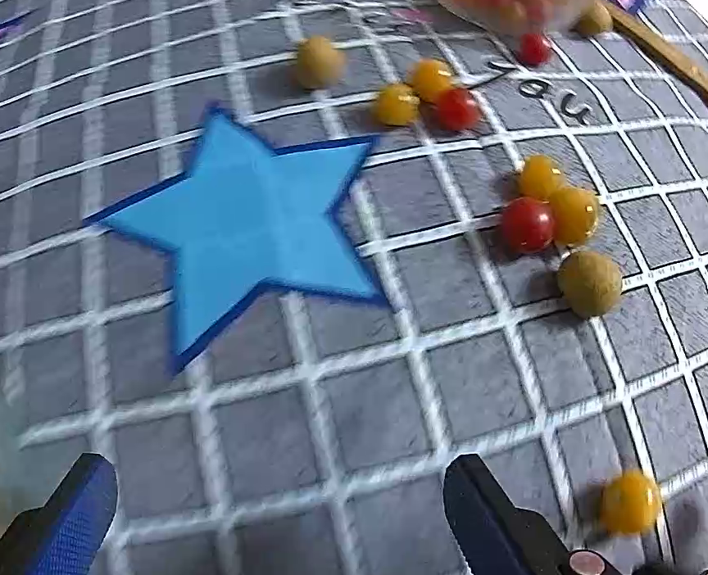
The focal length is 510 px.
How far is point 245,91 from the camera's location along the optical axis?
0.242m

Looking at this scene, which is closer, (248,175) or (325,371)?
(325,371)

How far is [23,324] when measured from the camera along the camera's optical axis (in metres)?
0.179

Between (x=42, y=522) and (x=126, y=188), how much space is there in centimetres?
17.0

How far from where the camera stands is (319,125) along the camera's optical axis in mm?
232

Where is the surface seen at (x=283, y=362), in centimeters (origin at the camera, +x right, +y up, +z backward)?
(-2.5, -2.7, -17.8)

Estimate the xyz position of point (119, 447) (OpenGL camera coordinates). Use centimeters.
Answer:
(-8.3, -5.7, -16.0)

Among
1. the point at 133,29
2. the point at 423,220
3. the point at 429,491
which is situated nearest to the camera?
the point at 429,491

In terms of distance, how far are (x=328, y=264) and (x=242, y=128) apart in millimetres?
86

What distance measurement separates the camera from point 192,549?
0.479 feet

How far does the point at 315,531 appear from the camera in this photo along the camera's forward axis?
152 mm

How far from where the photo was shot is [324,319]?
186mm

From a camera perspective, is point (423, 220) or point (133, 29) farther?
point (133, 29)

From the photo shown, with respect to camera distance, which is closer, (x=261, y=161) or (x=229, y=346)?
(x=229, y=346)

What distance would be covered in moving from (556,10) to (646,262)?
0.504 ft

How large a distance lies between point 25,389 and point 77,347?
28mm

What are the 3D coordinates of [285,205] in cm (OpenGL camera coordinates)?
(-2.8, 3.5, -21.0)

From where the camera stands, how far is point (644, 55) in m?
0.286

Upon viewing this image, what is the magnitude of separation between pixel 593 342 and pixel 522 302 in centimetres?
3.4

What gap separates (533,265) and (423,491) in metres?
0.101

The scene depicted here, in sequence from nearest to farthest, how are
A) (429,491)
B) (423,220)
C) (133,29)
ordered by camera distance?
(429,491), (423,220), (133,29)

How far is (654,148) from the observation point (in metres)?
0.242

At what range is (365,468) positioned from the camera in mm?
162
